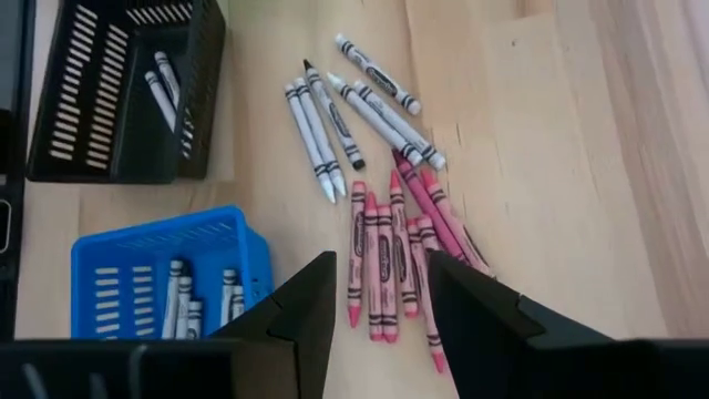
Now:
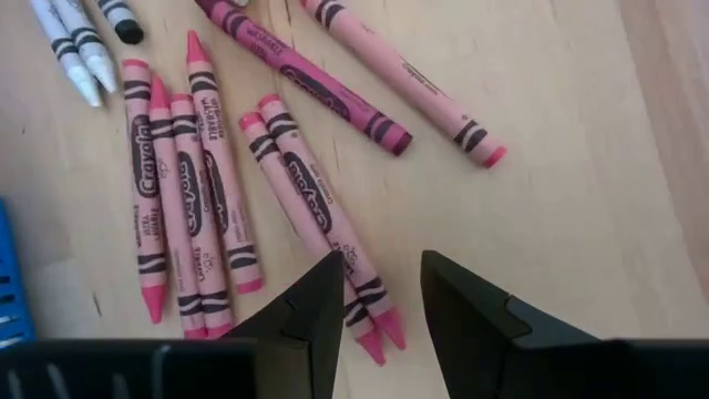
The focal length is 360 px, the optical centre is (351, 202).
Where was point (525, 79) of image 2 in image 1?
[576, 222]
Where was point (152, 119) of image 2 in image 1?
[366, 214]
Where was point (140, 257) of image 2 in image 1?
[349, 289]
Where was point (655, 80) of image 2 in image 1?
[648, 233]
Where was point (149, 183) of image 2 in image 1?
[360, 248]
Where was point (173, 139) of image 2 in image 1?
[378, 227]
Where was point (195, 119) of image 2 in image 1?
[391, 218]
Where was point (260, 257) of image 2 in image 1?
[418, 299]
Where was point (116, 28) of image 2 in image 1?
[354, 163]
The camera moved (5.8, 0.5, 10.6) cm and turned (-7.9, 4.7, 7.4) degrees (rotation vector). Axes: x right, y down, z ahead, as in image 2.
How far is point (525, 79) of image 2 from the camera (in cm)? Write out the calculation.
Match in image 1: (576, 222)
Lens distortion: small
Without the rotation = (576, 222) rotated by (7.9, -4.7, -7.4) degrees = (536, 146)
Parallax in y = 146 - 79 = 67 px
Pixels from centre = 146 - 202 = -56 px
Depth = (focal length · move down - pixels from centre · move ahead) / parallax = (360 · 0.5 - (-56) · 10.6) / 67 = (180 - (-593.6)) / 67 = 773.6 / 67 = 11.5 cm
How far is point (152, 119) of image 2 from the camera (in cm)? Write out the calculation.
Match in image 1: (366, 214)
Lens distortion: small
Without the rotation = (366, 214) rotated by (7.9, -4.7, -7.4) degrees = (335, 164)
Parallax in x = 335 - 152 = 183 px
Pixels from centre = 335 - 351 = -16 px
Depth = (focal length · move right - pixels from centre · move ahead) / parallax = (360 · 5.8 - (-16) · 10.6) / 183 = (2088 - (-169.6)) / 183 = 2257.6 / 183 = 12.3 cm
